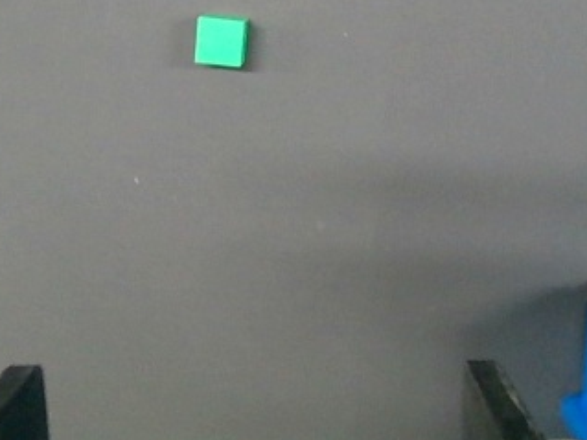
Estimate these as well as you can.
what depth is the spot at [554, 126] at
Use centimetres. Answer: The depth is 57.7 centimetres.
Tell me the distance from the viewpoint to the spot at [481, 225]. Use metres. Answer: The depth is 0.606 metres.
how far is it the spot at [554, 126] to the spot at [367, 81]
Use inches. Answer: My estimate is 6.3 inches.
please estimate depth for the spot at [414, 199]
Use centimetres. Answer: Maybe 60.0 centimetres.
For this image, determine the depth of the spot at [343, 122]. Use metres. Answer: I'd say 0.581 metres.
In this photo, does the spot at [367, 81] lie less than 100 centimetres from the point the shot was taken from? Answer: Yes
